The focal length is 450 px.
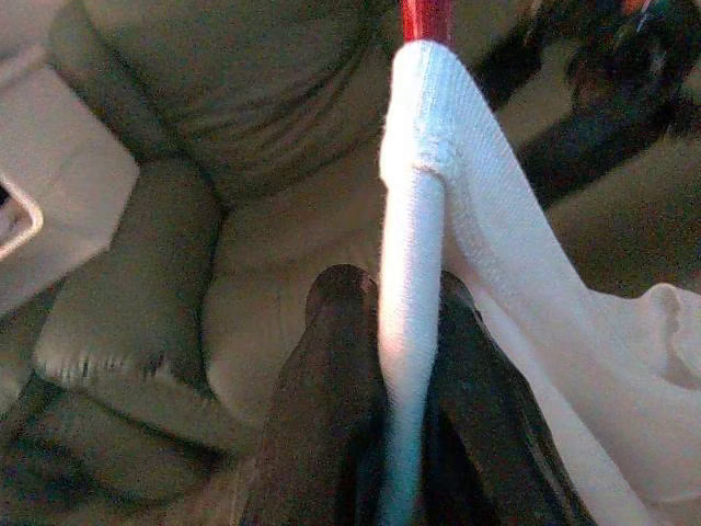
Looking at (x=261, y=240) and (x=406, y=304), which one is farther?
(x=261, y=240)

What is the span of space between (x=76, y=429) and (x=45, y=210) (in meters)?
0.335

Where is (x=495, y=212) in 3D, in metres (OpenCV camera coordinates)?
(0.026, -0.009, 0.081)

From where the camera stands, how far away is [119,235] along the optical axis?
74.4 centimetres

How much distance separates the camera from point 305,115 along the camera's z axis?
89.0 centimetres

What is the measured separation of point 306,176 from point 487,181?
85.8 centimetres

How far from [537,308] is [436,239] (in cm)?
5.0

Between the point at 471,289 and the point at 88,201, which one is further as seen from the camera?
the point at 88,201

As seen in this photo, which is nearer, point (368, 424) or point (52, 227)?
point (368, 424)

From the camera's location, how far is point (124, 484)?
0.813m

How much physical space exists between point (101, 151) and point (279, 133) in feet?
1.101

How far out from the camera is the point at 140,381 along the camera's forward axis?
2.006 feet

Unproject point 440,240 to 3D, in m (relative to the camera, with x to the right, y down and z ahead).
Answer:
(0.013, -0.003, 0.064)

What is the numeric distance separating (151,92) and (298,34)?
320 mm

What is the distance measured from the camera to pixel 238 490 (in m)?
0.888

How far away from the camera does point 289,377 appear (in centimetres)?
6.4

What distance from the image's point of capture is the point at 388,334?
0.062 metres

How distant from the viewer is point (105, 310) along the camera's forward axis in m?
0.622

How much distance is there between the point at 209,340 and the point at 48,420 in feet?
0.865

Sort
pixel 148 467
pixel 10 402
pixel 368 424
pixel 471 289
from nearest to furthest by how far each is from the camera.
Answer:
pixel 368 424 < pixel 471 289 < pixel 10 402 < pixel 148 467

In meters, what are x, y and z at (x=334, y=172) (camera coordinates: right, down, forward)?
(-0.037, -0.178, 0.874)

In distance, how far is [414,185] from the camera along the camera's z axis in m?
0.062

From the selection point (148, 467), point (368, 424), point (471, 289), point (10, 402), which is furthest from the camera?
point (148, 467)
